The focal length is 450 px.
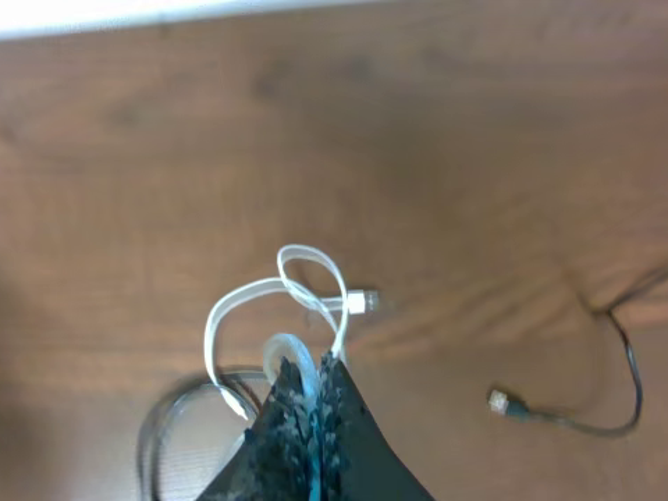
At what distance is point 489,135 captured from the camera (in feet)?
1.418

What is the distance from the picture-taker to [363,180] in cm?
41.4

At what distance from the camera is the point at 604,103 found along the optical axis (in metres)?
0.447

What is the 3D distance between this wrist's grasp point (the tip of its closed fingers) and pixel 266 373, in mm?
291

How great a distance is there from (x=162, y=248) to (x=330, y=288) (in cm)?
15.2

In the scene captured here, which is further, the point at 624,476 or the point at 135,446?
the point at 624,476

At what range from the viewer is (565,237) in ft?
1.370

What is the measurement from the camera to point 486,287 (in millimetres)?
403

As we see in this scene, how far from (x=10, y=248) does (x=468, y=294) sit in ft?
1.323

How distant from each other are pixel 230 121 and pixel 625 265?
1.244ft

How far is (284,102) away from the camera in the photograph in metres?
0.423

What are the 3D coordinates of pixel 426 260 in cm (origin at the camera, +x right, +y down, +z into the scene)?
(8.0, 0.9, 40.3)

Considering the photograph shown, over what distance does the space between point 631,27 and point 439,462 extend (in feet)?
1.501

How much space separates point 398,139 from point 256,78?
0.482 ft

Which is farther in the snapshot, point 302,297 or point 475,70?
point 475,70

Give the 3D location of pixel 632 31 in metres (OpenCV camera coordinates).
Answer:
(0.296, -0.218, 0.466)

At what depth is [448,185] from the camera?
41.9 centimetres

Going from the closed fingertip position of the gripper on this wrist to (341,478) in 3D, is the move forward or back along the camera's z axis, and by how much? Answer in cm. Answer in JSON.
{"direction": "back", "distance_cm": 3.9}

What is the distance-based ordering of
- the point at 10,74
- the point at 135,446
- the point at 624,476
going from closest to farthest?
1. the point at 135,446
2. the point at 624,476
3. the point at 10,74

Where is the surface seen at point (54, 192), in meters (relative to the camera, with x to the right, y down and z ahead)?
(-0.252, -0.052, 0.389)

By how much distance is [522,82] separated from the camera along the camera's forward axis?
17.55 inches

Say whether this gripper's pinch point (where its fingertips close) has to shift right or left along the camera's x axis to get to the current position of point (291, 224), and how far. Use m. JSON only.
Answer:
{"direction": "left", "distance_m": 0.032}

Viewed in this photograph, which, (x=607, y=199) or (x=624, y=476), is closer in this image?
(x=624, y=476)

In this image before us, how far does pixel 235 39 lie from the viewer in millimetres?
432

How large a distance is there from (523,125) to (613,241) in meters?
0.132

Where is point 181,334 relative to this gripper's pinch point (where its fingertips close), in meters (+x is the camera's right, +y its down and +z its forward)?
(-0.123, 0.037, 0.279)

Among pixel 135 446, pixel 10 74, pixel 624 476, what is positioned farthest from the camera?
pixel 10 74
